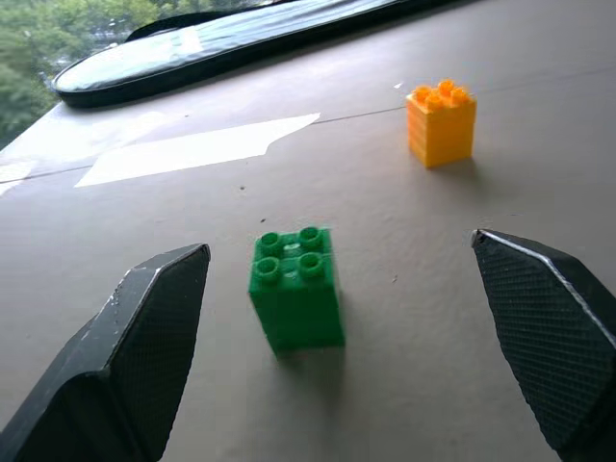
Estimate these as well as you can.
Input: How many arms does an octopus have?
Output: An octopus has eight arms.
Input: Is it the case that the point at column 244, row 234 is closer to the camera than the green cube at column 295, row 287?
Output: No.
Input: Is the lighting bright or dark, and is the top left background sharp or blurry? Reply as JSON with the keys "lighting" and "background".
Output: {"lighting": "bright", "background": "blurry"}
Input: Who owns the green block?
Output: The photo doesn't show who owns the green block, so I can't tell.
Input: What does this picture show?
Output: A green toy block sits on a greyish surface between two dark gripper fingers, with an orange toy block farther back.
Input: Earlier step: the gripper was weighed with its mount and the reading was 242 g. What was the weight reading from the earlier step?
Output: The weight reading was 242 g.
